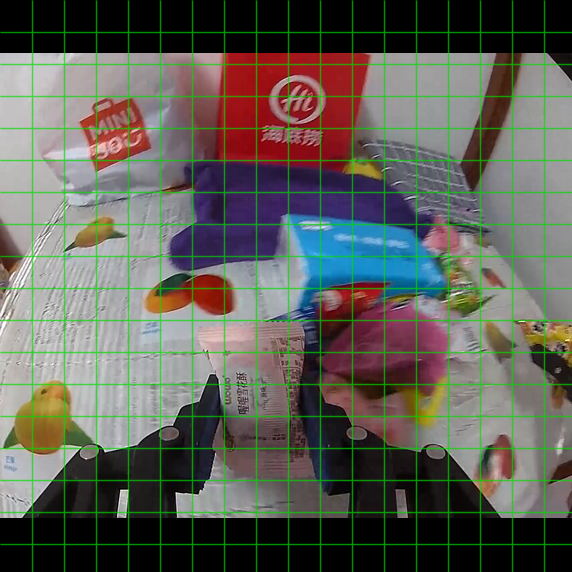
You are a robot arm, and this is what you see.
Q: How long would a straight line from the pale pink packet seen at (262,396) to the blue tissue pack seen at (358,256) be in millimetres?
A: I'd say 153 millimetres.
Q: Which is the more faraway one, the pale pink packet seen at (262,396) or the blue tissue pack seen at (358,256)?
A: It would be the blue tissue pack.
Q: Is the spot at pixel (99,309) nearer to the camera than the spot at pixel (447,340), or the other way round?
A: The spot at pixel (447,340).
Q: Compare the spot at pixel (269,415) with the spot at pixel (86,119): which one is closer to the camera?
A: The spot at pixel (269,415), by the look of it.
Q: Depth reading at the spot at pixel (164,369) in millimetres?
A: The camera is 177 millimetres from the spot at pixel (164,369).
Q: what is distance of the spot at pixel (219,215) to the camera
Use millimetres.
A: 304 millimetres or so.
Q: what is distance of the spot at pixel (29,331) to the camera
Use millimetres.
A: Roughly 164 millimetres from the viewpoint.
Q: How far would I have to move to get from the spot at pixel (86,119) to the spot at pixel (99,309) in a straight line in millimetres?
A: Roughly 270 millimetres in a straight line.
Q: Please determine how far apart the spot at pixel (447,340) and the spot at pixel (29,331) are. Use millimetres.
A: 362 millimetres or so.
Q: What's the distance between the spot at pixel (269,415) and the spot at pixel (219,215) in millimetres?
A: Roughly 254 millimetres in a straight line.
